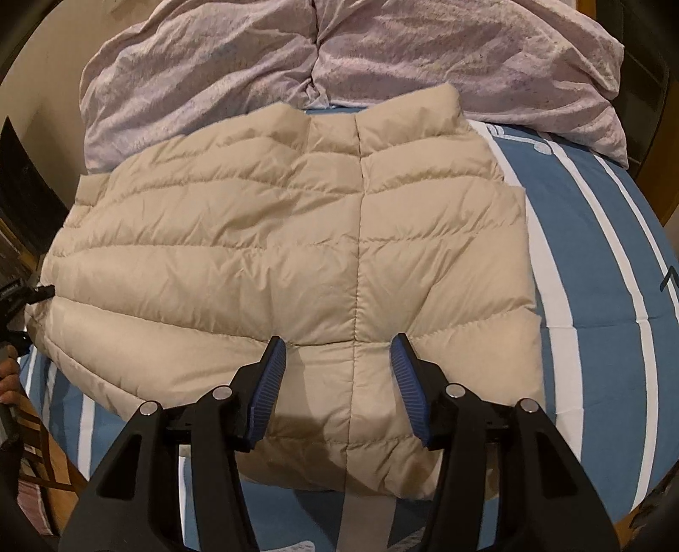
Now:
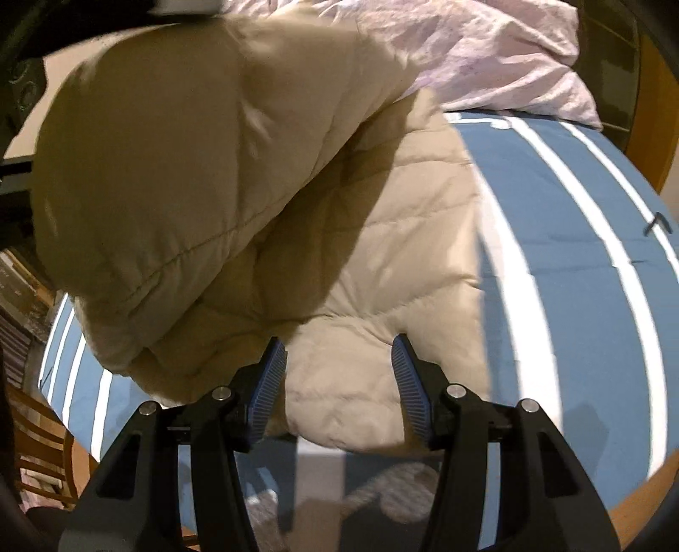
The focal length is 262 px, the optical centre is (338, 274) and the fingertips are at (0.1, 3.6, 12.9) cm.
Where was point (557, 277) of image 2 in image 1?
[593, 332]
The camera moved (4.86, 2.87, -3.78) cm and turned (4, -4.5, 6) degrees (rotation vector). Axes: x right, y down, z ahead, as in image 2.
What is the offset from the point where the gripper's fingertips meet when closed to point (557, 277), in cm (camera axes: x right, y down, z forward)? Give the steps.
In image 1: (593, 332)
Lens distortion: too large to triangulate
Depth ≈ 14.6 cm
Right of the camera ≈ 16.5 cm
Down from the camera ≈ 0.2 cm
Offset = (right, down, depth) − fingertips = (16.5, 0.2, 14.6) − (0.1, 3.6, 12.9) = (16.4, -3.4, 1.7) cm
Between the fingers? no
